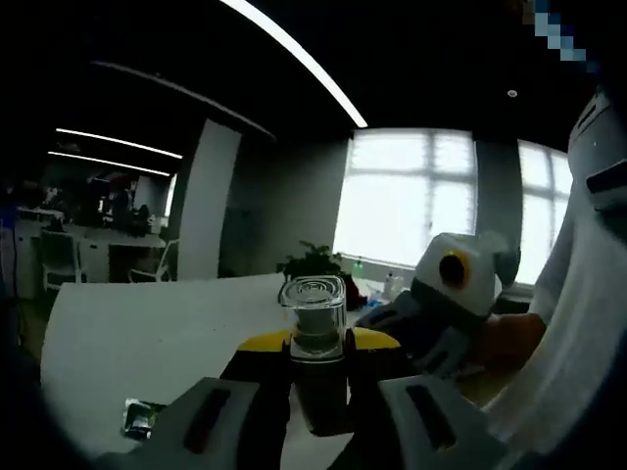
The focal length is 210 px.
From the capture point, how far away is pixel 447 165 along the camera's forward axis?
6.845 feet

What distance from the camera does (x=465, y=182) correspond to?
196.5cm

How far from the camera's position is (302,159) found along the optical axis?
10.240ft

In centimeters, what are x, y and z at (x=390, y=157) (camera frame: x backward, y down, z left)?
(-247.3, -101.7, -95.2)

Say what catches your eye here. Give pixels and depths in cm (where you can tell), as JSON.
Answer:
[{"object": "potted plant", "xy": [313, 261], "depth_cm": 114.1}, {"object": "small dark packet", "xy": [144, 417]}, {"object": "clear square cap", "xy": [313, 305]}, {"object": "white table", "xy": [147, 324]}]

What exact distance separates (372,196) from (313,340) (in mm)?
2645

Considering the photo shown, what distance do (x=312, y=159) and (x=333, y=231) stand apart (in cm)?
118.0

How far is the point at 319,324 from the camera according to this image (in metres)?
0.088

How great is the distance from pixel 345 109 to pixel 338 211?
1338 mm

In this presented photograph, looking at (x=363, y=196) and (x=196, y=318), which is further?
(x=363, y=196)

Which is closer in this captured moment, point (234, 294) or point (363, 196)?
point (234, 294)

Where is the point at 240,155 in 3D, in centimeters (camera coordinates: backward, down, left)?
(-390.8, -166.3, 161.7)

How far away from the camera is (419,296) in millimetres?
160

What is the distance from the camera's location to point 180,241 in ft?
7.932

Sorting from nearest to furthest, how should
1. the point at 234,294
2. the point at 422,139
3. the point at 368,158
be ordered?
the point at 234,294
the point at 422,139
the point at 368,158

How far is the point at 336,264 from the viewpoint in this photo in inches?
47.64

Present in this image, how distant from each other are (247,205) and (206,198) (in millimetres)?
983

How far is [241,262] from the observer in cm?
355.5
